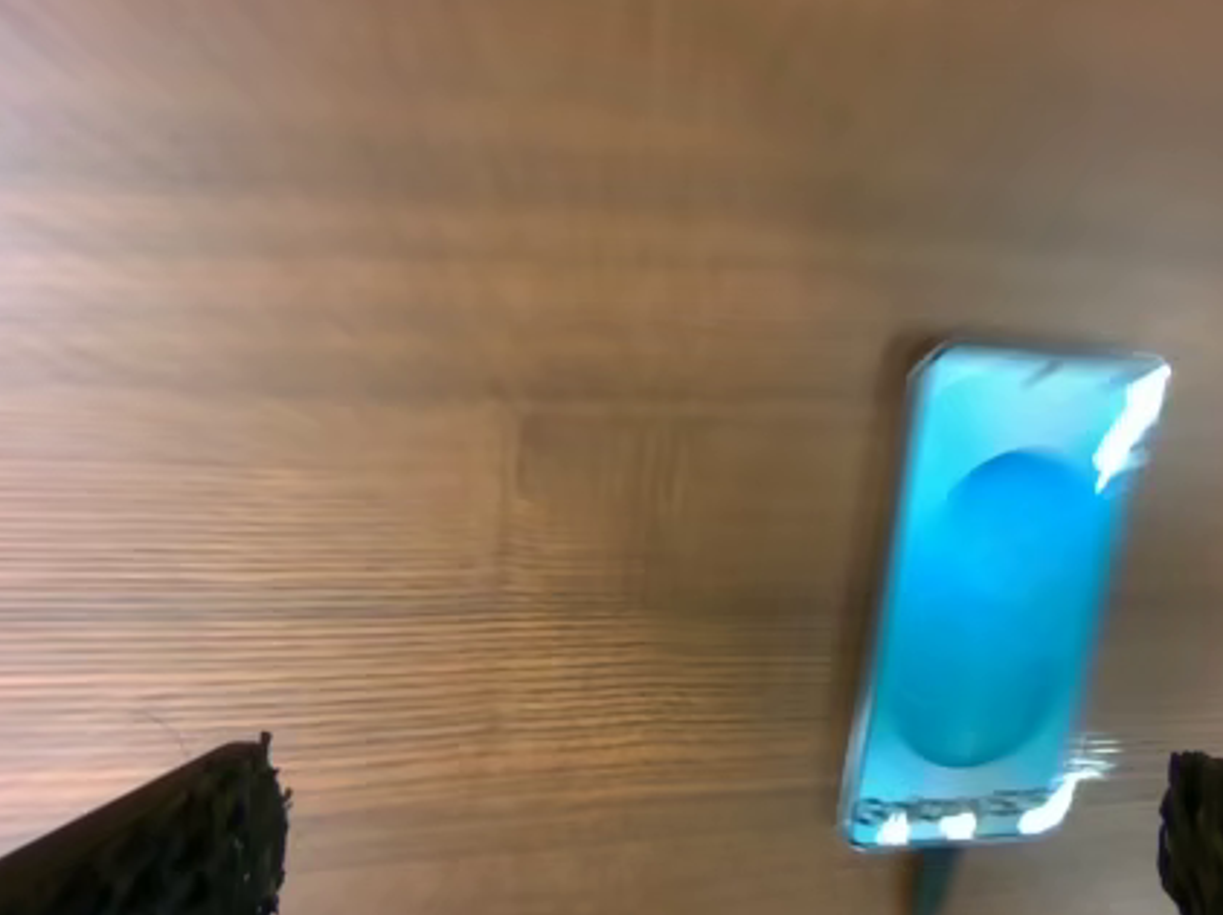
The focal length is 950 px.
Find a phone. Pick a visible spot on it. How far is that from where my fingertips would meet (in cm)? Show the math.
Where the fingertips would meet: pixel (730, 801), depth: about 9.5 cm
Phone: pixel (1032, 419), depth: about 25.0 cm
Forward = object depth - fingertip depth = 25.0 - 9.5 = 15.5 cm
Right of the fingertips: about 7.9 cm
Down from the fingertips: about -4.6 cm
Straight-line distance = sqrt(forward^2 + right^2 + down^2) = sqrt(15.5^2 + 7.9^2 + (-4.6)^2) = 18.0 cm
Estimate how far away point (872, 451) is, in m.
0.249
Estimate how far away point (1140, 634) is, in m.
0.290
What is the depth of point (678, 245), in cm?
22.1
